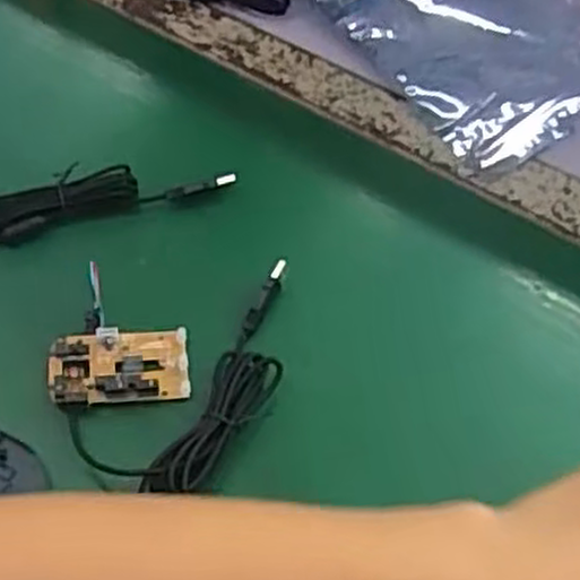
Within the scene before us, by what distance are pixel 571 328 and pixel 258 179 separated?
21.9 centimetres

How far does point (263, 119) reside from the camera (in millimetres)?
623

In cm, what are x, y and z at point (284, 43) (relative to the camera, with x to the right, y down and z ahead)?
(-0.5, -19.5, 68.3)

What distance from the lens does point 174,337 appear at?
20.19 inches

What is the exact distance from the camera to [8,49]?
67.7cm

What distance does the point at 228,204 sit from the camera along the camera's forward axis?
0.574 m

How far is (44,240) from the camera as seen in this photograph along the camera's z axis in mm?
555

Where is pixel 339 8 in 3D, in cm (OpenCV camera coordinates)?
(3.8, -22.1, 67.9)

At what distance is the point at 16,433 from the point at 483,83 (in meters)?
0.401

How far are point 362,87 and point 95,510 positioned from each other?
1.399ft

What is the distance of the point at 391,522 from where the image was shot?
0.375m

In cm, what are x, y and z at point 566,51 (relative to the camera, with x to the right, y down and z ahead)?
(19.8, -17.3, 64.1)

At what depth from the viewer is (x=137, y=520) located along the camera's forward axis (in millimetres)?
331

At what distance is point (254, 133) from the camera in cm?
60.8

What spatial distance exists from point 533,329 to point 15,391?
314 millimetres

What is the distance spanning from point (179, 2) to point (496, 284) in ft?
1.154

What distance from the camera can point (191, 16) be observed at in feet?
2.289
